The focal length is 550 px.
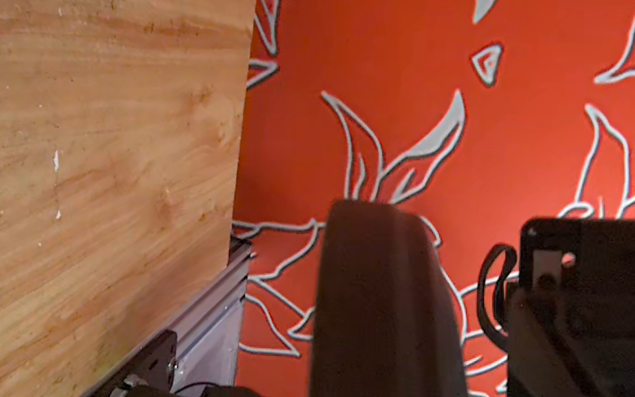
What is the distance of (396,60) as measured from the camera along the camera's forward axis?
0.68 metres

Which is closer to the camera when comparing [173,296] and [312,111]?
[173,296]

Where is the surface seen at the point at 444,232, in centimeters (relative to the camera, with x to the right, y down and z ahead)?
(16.8, 4.2, 69.6)

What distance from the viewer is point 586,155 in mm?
629

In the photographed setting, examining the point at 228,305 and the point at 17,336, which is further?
the point at 228,305

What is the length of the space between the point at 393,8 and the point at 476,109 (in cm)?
14.5

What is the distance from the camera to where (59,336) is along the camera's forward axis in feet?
1.33

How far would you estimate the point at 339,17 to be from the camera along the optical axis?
2.269 ft

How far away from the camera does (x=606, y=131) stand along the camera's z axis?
0.62m

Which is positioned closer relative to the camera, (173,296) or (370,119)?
(173,296)

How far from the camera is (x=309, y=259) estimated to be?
760mm

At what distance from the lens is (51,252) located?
1.255 ft

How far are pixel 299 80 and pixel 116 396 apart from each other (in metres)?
0.41

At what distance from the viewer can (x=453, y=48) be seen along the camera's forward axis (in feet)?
2.15

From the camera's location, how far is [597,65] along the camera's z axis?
611 millimetres

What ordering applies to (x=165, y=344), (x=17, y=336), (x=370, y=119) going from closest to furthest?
1. (x=17, y=336)
2. (x=165, y=344)
3. (x=370, y=119)

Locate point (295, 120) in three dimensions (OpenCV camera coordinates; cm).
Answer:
(-2.1, -8.8, 73.1)

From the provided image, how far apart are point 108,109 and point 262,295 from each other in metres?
0.43

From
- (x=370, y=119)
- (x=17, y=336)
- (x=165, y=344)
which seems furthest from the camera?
(x=370, y=119)

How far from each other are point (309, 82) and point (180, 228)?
264 mm

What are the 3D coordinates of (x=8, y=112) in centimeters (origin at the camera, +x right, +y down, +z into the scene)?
(-15.8, -3.9, 33.0)

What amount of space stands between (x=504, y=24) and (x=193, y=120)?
36.3 centimetres
